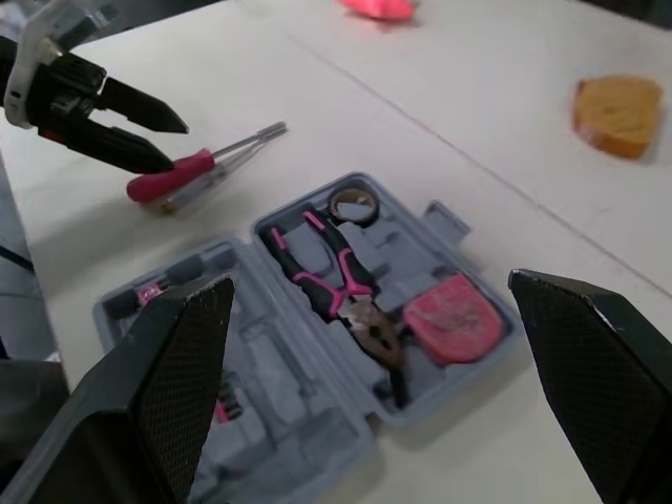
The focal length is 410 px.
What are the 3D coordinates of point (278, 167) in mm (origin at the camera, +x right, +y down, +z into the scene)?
(-57, -95, 416)

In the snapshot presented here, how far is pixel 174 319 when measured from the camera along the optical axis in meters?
0.071

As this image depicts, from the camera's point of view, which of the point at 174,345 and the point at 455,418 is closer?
the point at 174,345

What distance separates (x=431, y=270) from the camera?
12.44 inches

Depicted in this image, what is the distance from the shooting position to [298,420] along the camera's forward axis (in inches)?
9.94

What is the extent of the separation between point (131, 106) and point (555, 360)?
367 millimetres

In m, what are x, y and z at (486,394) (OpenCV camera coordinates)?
(0.097, 0.085, 0.264)

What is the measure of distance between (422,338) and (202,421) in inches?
8.36

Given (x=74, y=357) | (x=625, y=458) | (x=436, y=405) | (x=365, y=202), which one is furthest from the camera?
(x=365, y=202)

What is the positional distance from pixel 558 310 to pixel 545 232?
29.9cm

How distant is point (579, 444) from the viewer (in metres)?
0.077

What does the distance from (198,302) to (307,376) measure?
0.657 ft

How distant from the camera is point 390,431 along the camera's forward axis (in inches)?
9.99

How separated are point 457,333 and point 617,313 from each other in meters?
0.209

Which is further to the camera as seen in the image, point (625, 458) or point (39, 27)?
point (39, 27)

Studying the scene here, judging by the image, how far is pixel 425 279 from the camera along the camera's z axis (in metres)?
0.308

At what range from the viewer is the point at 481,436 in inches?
9.81

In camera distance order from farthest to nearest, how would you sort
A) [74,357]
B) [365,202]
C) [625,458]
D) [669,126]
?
[669,126] → [365,202] → [74,357] → [625,458]

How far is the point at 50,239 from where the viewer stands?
37.9 centimetres

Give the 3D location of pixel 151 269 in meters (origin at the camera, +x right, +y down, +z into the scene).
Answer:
(-0.155, 0.006, 0.348)

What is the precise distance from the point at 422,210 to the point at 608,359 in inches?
12.19

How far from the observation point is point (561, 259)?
1.075 feet

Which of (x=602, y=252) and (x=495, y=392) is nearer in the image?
(x=495, y=392)
